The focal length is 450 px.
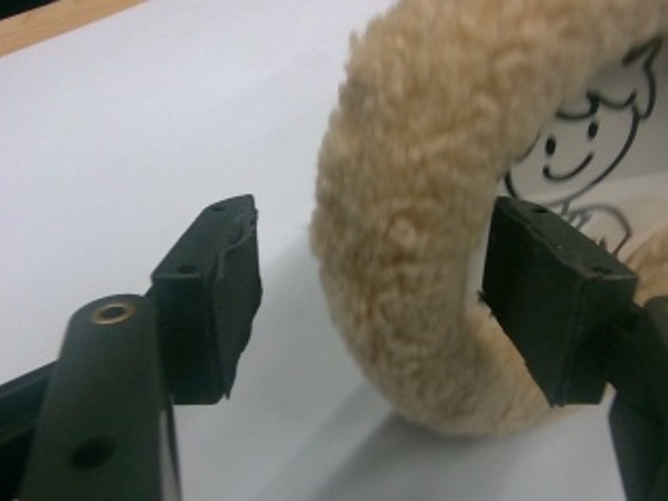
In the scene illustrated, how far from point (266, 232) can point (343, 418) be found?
0.081m

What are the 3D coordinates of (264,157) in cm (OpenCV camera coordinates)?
(-3.3, -4.4, 21.4)

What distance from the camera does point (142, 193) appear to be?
0.654 feet

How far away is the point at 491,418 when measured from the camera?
4.38 inches

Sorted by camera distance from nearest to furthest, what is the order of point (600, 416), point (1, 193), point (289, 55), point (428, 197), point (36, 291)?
point (428, 197)
point (600, 416)
point (36, 291)
point (1, 193)
point (289, 55)

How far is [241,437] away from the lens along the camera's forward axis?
0.437 feet

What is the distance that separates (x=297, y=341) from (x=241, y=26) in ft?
0.791

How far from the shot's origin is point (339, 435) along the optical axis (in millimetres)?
133

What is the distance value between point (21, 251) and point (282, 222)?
0.103 m

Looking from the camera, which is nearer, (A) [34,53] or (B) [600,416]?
(B) [600,416]

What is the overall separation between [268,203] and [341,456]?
0.107 meters

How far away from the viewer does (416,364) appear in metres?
0.093

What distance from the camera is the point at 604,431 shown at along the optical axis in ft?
0.434

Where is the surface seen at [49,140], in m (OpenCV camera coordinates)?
(-0.141, -0.054, 0.224)

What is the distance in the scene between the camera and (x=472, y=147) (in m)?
0.081

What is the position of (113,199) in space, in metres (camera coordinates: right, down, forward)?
(-0.095, -0.022, 0.197)

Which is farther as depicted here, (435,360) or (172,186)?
(172,186)

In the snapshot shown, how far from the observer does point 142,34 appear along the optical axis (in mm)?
298

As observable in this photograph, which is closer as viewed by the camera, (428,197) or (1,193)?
(428,197)

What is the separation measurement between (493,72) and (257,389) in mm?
112

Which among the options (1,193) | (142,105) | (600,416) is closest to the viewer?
(600,416)

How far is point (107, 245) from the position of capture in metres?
0.180

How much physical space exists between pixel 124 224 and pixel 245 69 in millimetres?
129
